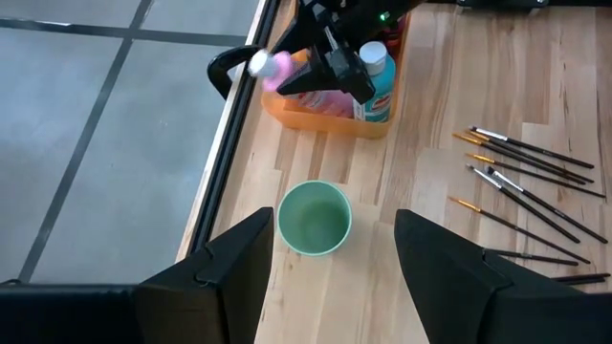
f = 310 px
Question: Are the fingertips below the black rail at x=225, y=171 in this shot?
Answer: yes

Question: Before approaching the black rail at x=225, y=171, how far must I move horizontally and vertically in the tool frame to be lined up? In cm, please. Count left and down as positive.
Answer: (+13.9, +10.3)

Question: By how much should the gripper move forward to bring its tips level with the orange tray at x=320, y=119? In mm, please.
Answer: 337

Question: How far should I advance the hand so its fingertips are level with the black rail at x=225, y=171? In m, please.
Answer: 0.353

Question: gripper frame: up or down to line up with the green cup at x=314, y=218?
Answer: down

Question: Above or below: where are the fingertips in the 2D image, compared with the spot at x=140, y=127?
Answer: below

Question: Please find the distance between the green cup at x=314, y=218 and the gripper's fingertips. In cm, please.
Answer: 32.1

